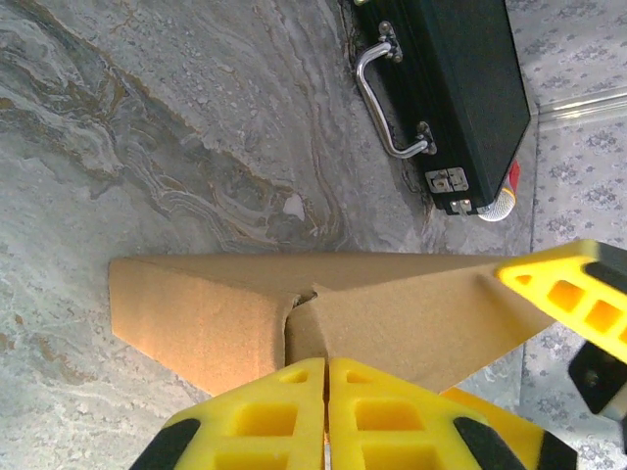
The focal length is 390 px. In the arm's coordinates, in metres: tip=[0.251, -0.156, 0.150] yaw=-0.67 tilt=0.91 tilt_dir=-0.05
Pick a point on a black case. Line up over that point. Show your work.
Black case: pixel (456, 82)
Spot straight below the gripper: (234, 351)
Offset right in the image ~ 0.257 m
Offset up in the image ~ 0.179 m
Image right, in the arm's axes = (cos(yaw), sin(yaw)) = (cos(-0.67), sin(-0.67)) = (0.784, -0.621)
Image up, in the arm's axes = (-sin(yaw), cos(yaw)) = (0.621, 0.784)
Move = offset right * image right + offset up * image up = 0.257 * (0.784, -0.621) + 0.179 * (0.621, 0.784) = (0.313, -0.019) m
Goal = tip + move = (0.251, -0.156) + (0.313, -0.019) = (0.564, -0.175) m
Length of the move = sqrt(0.313**2 + (-0.019)**2) = 0.314 m
Lined up before the move (within 0.02 m)? 0.314 >= 0.02, so no
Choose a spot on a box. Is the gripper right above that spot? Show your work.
Box: pixel (222, 318)
Spot straight below the gripper: (234, 351)
Offset right in the image ~ -0.001 m
Offset up in the image ~ 0.009 m
Image right, in the arm's axes = (cos(yaw), sin(yaw)) = (cos(-0.67), sin(-0.67)) = (0.784, -0.621)
Image up, in the arm's axes = (-sin(yaw), cos(yaw)) = (0.621, 0.784)
Move = offset right * image right + offset up * image up = -0.001 * (0.784, -0.621) + 0.009 * (0.621, 0.784) = (0.005, 0.008) m
Goal = tip + move = (0.251, -0.156) + (0.005, 0.008) = (0.256, -0.148) m
Length of the move = sqrt(0.005**2 + 0.008**2) = 0.009 m
Lined up (within 0.02 m)? 0.009 < 0.02, so yes
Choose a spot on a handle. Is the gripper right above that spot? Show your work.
Handle: pixel (384, 48)
Spot straight below the gripper: (234, 351)
Offset right in the image ~ 0.199 m
Offset up in the image ~ 0.202 m
Image right, in the arm's axes = (cos(yaw), sin(yaw)) = (cos(-0.67), sin(-0.67)) = (0.784, -0.621)
Image up, in the arm's axes = (-sin(yaw), cos(yaw)) = (0.621, 0.784)
Move = offset right * image right + offset up * image up = 0.199 * (0.784, -0.621) + 0.202 * (0.621, 0.784) = (0.281, 0.035) m
Goal = tip + move = (0.251, -0.156) + (0.281, 0.035) = (0.532, -0.121) m
Length of the move = sqrt(0.281**2 + 0.035**2) = 0.283 m
Lined up (within 0.02 m)? 0.283 >= 0.02, so no
